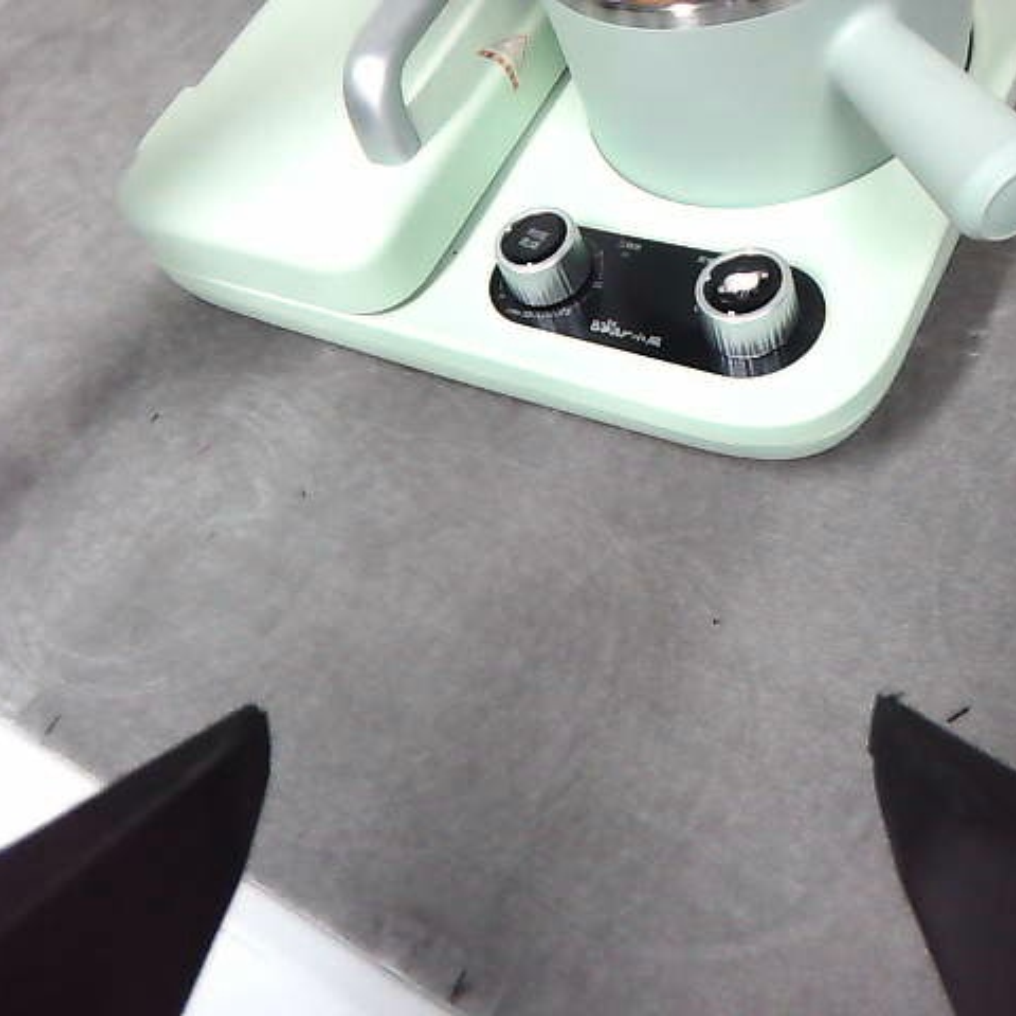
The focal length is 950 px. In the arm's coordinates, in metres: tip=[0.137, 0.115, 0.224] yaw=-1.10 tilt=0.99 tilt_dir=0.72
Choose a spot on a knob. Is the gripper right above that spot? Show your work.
Knob: pixel (545, 263)
Going straight down, the gripper lands at: (806, 958)
Error right in the picture ~ -0.056 m
Error up in the picture ~ 0.226 m
Picture right, in the arm's axes = (cos(yaw), sin(yaw)) = (cos(-1.10), sin(-1.10)) = (0.454, -0.891)
Picture up, in the arm's axes = (-sin(yaw), cos(yaw)) = (0.891, 0.454)
Move = error right * picture right + error up * picture up = -0.056 * (0.454, -0.891) + 0.226 * (0.891, 0.454) = (0.176, 0.152) m
Goal = tip + move = (0.137, 0.115) + (0.176, 0.152) = (0.313, 0.267) m
Distance to move = sqrt(0.176**2 + 0.152**2) = 0.233 m
Lined up (within 0.02 m)? 0.233 >= 0.02, so no
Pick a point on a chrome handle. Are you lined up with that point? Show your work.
Chrome handle: pixel (375, 62)
Going straight down, the gripper lands at: (806, 958)
Error right in the picture ~ -0.104 m
Error up in the picture ~ 0.292 m
Picture right, in the arm's axes = (cos(yaw), sin(yaw)) = (cos(-1.10), sin(-1.10)) = (0.454, -0.891)
Picture up, in the arm's axes = (-sin(yaw), cos(yaw)) = (0.891, 0.454)
Move = error right * picture right + error up * picture up = -0.104 * (0.454, -0.891) + 0.292 * (0.891, 0.454) = (0.213, 0.225) m
Goal = tip + move = (0.137, 0.115) + (0.213, 0.225) = (0.350, 0.340) m
Distance to move = sqrt(0.213**2 + 0.225**2) = 0.310 m
Lined up (within 0.02 m)? 0.310 >= 0.02, so no
